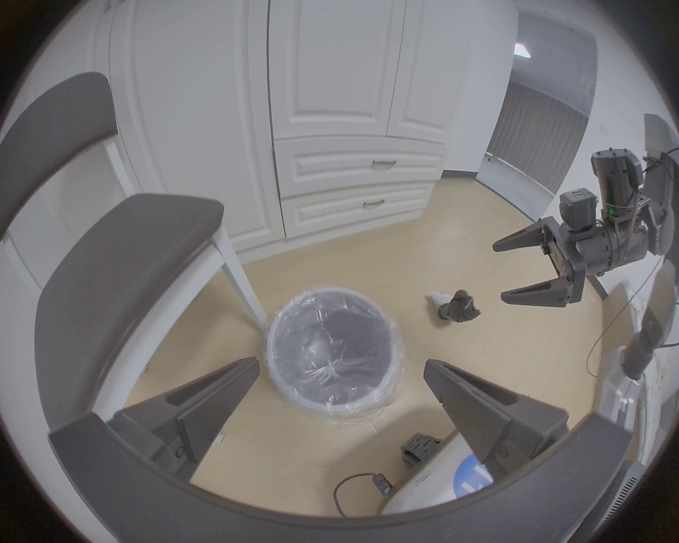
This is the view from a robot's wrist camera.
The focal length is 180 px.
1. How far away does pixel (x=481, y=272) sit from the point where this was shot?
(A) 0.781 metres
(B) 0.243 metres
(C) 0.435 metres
(A) 0.781 metres
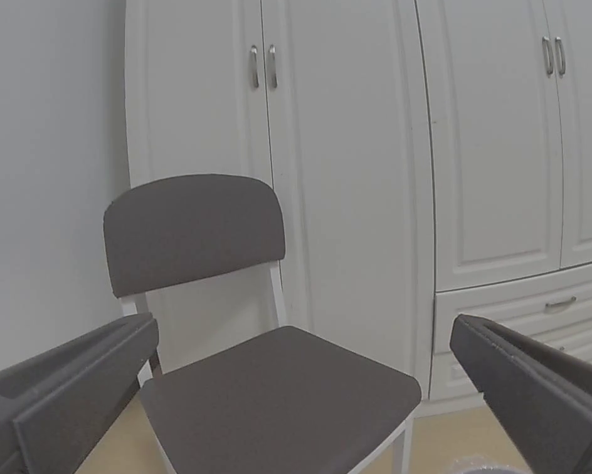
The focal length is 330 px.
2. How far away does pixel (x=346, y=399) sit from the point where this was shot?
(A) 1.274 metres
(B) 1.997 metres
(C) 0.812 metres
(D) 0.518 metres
(D) 0.518 metres
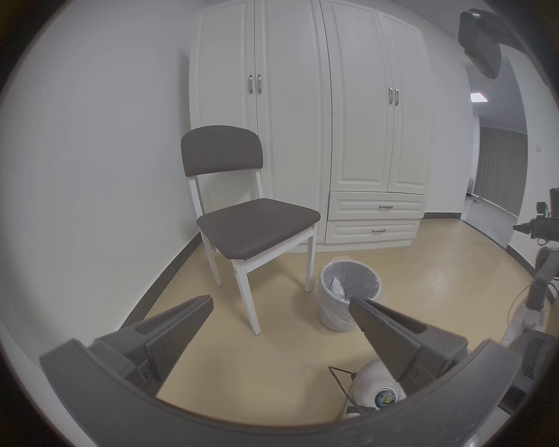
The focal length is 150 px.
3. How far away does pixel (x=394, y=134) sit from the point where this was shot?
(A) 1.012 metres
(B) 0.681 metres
(B) 0.681 metres
